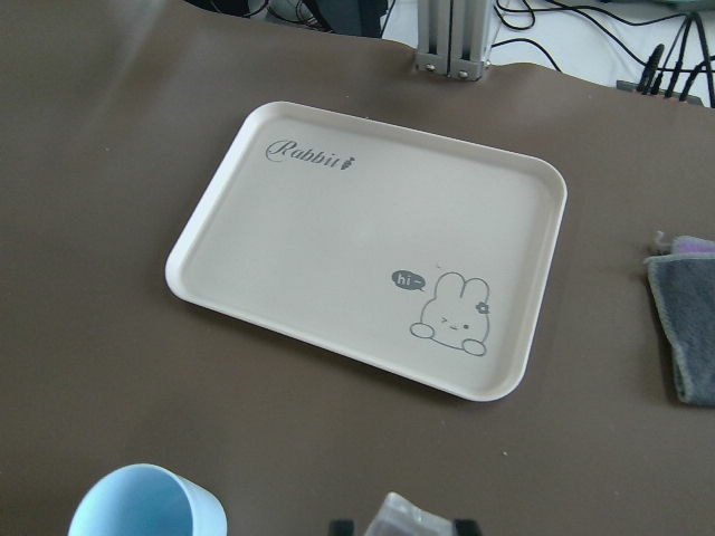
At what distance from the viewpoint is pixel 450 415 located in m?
0.380

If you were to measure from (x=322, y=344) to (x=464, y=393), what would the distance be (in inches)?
4.48

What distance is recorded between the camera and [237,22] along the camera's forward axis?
58.5 cm

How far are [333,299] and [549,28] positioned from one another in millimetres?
489

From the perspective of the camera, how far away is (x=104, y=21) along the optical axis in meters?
0.613

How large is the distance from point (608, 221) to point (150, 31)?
53.3 cm

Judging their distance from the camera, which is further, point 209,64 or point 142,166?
point 209,64

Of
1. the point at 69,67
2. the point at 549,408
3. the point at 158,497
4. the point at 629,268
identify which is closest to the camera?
the point at 158,497

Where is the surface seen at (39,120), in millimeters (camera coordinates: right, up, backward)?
(-345, 158, -557)

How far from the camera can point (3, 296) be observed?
0.467m

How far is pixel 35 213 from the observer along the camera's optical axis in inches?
19.82

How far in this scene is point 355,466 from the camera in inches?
14.67

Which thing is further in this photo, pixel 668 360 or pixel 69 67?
pixel 69 67

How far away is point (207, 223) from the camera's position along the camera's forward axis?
47.3 centimetres

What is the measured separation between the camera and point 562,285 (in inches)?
16.25

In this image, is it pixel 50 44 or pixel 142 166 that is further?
pixel 50 44

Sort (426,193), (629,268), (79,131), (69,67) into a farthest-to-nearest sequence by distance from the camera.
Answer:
(69,67)
(79,131)
(426,193)
(629,268)

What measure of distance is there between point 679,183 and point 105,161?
53.6cm

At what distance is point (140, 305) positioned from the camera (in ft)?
1.468

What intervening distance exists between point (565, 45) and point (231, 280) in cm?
51.4

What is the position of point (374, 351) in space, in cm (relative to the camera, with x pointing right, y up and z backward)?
(1.3, -6.7, -40.5)

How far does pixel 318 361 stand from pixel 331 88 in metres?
0.283

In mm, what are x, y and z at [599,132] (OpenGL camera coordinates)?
(219, 122, -469)
